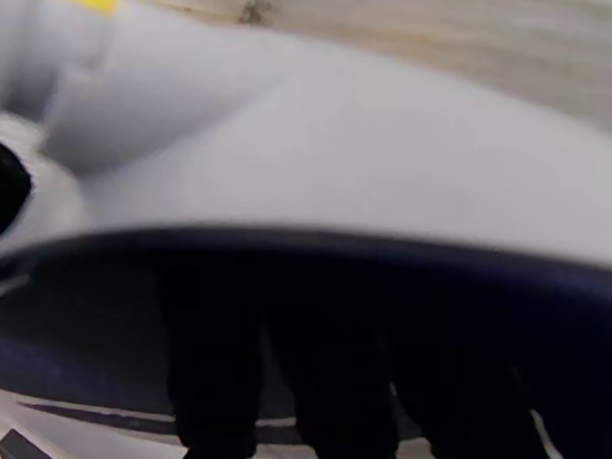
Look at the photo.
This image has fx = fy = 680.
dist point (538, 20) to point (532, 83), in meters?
0.011 meters
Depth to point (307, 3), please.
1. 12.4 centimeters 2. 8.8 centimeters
1
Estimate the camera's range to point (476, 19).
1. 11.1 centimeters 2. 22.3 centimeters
1
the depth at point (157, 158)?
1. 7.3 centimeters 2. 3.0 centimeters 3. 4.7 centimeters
1
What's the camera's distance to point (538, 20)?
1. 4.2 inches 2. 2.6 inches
1
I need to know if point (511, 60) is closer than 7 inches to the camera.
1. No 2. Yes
2
